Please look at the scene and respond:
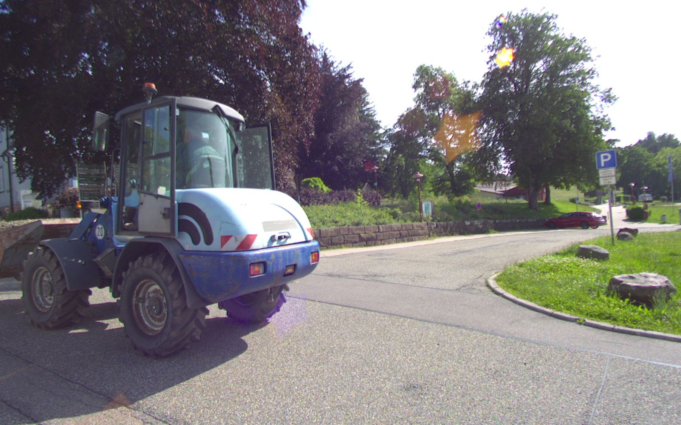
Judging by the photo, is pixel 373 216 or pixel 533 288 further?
pixel 373 216

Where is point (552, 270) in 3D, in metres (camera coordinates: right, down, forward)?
(4.17, 1.12, 8.63)

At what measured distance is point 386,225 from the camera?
64.7 ft

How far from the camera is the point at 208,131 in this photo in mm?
4718

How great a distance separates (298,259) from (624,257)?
8.99m

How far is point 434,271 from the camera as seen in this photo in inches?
380

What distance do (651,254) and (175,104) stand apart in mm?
11181

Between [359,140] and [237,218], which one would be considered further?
[359,140]

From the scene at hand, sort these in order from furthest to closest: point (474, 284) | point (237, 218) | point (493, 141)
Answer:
point (493, 141)
point (474, 284)
point (237, 218)

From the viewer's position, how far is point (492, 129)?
3877 cm

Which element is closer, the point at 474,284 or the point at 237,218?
the point at 237,218

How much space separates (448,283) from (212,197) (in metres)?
5.51

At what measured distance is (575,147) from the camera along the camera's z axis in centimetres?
3987

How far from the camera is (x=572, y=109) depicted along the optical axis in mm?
40950

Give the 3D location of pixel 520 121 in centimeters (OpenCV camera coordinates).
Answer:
(1546, -761, 3739)

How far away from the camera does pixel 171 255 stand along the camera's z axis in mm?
4515

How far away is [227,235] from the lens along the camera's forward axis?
3.84 metres

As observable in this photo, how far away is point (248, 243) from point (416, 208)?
76.6 feet

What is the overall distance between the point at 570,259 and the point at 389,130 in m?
63.9

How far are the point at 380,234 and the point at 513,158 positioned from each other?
34.4m

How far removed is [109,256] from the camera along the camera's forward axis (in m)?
5.19

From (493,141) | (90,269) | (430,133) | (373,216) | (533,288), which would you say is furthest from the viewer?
(430,133)

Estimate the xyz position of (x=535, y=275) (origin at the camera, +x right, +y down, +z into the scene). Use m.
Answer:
(3.58, 1.13, 8.04)
